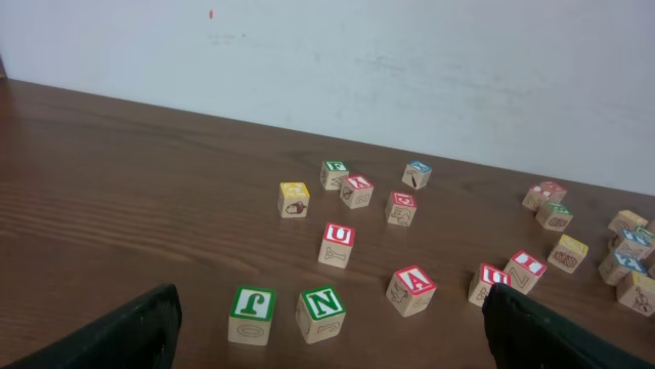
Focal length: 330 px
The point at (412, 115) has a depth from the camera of 60 centimetres.
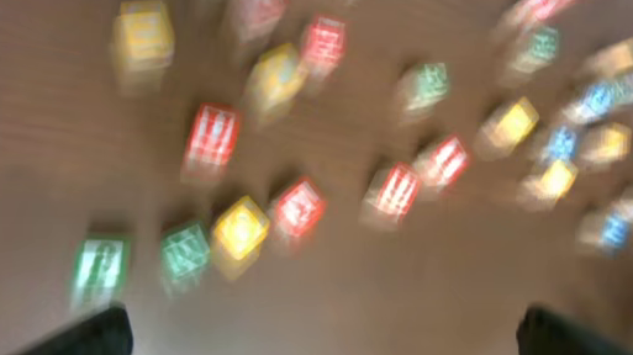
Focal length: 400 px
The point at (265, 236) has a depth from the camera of 33 centimetres.
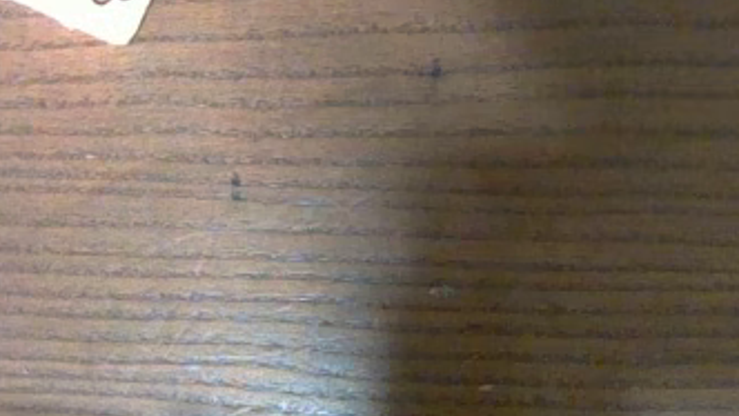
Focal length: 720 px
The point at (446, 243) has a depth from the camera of 12 centimetres.
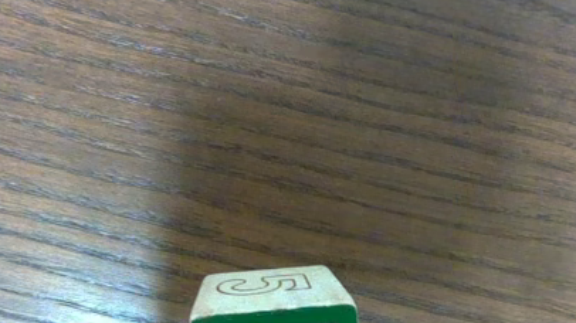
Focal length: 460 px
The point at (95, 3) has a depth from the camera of 11 centimetres.
